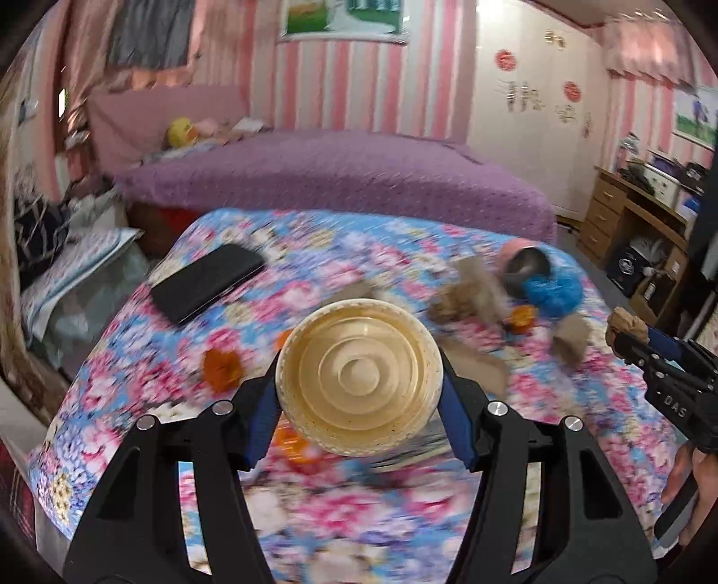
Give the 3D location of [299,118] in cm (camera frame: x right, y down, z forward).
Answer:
(-61.9, -173.4, 246.5)

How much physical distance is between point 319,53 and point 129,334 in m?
2.992

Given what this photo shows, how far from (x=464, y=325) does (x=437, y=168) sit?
91.9 centimetres

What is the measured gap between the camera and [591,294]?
0.341 metres

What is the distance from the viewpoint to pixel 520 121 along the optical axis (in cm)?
178.6

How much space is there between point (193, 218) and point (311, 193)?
0.547 meters

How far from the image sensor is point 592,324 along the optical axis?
27.9 cm

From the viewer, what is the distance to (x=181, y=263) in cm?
33.1

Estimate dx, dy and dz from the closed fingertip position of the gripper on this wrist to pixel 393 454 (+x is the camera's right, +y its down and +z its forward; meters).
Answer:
(0.024, 0.080, 0.034)

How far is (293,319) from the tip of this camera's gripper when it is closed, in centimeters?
16.2

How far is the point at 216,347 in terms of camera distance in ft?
0.771

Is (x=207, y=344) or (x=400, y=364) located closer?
(x=400, y=364)

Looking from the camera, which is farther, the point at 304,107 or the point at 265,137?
the point at 304,107

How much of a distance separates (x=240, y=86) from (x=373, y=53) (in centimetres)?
143.4

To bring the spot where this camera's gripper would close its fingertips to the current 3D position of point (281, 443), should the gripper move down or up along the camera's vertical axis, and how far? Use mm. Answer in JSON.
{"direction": "down", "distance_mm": 74}

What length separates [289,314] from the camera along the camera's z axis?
28.3 centimetres

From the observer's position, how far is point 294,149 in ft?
4.044

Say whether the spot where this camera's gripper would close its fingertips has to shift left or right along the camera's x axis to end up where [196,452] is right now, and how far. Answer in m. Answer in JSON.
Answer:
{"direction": "left", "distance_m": 0.040}

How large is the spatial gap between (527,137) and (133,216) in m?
2.909

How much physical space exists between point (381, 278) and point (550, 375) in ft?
0.760

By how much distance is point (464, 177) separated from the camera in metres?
0.959

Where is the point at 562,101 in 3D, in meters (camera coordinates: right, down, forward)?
(1.857, -1.681, 1.572)

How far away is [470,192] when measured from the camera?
0.918m

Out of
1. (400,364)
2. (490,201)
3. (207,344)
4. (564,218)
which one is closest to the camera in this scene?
(400,364)

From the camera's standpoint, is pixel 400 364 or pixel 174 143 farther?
pixel 174 143

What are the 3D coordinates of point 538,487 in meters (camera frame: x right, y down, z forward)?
(0.138, 0.154, 0.136)

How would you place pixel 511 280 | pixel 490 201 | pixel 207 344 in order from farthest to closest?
pixel 490 201, pixel 511 280, pixel 207 344
